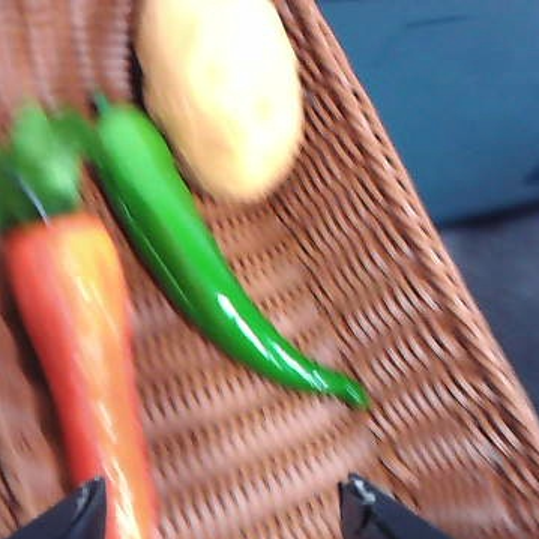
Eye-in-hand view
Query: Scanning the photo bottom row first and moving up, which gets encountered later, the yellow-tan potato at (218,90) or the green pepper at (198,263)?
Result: the yellow-tan potato
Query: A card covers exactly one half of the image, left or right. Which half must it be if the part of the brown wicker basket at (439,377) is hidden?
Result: right
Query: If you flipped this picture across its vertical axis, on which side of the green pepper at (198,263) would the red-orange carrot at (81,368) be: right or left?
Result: right
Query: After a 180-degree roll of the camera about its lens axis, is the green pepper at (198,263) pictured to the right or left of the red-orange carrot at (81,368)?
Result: left
